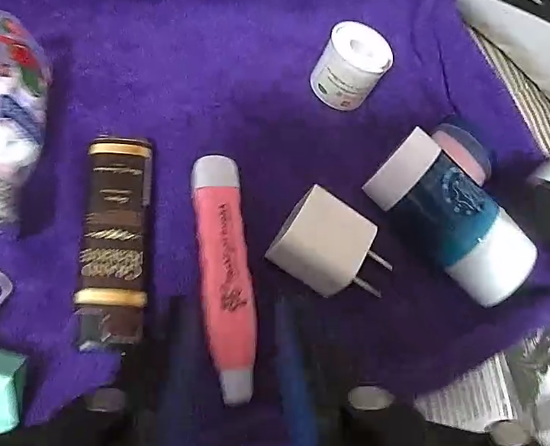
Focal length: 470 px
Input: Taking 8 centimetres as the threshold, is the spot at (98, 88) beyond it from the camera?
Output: Yes
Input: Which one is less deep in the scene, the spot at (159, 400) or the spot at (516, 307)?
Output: spot at (159, 400)
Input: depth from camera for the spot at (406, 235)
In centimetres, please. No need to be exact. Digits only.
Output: 19
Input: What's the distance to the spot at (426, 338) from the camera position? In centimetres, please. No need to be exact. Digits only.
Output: 18
